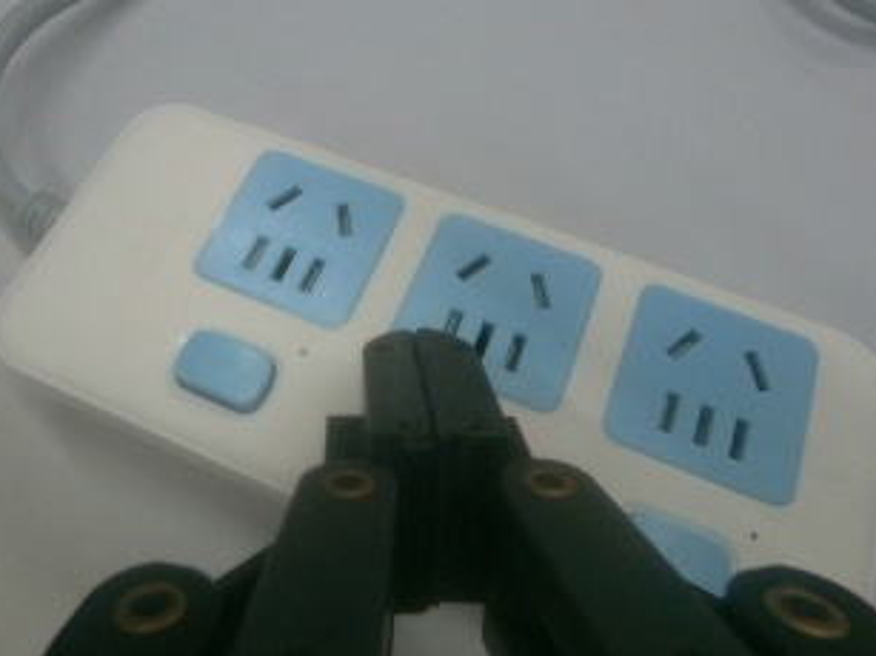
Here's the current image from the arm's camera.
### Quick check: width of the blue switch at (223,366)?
1.3 centimeters

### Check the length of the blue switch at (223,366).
1.8 centimeters

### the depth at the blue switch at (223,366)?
11.6 centimeters

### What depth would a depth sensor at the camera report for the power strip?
12.7 centimeters

